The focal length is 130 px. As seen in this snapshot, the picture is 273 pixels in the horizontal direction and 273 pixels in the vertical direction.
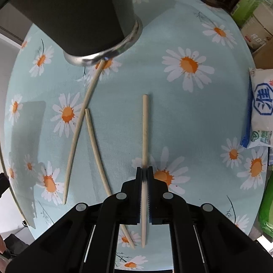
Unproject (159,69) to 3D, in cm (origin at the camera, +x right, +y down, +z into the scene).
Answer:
(2.5, -7.4, 12.8)

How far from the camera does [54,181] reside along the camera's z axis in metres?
0.15

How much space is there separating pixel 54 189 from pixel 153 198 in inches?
5.98

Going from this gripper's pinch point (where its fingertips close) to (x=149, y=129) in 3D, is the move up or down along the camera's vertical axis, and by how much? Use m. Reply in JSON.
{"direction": "up", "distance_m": 0.047}

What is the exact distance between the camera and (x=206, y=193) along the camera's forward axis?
12.5cm

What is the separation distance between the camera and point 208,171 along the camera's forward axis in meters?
0.12

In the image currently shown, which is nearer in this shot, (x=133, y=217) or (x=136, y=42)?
(x=133, y=217)

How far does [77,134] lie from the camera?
0.460ft

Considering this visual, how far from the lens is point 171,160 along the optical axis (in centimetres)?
12.9

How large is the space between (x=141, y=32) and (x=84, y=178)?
0.20 meters

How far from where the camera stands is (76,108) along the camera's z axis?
141mm

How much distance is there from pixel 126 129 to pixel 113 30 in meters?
0.11

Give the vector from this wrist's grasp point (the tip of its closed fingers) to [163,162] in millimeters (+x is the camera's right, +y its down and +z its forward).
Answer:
(20, -12, 2)

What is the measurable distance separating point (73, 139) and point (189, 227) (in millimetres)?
144

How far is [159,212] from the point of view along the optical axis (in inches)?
2.68

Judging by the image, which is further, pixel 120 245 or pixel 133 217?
pixel 120 245

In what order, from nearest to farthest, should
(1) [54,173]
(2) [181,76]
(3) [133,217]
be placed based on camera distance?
(3) [133,217]
(2) [181,76]
(1) [54,173]

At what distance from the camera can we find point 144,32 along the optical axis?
0.425 feet

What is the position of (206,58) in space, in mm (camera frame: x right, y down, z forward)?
(85, -97, 121)

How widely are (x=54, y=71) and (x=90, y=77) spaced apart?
6.9 centimetres

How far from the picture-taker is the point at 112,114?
0.444 ft

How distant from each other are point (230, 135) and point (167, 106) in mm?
82

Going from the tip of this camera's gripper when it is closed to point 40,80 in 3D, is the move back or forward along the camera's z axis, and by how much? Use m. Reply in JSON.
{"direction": "forward", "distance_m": 0.021}

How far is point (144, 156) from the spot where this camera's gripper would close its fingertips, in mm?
20

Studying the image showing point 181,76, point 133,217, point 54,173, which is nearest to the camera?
point 133,217

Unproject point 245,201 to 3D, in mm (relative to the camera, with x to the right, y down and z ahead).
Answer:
(153, 92, 116)
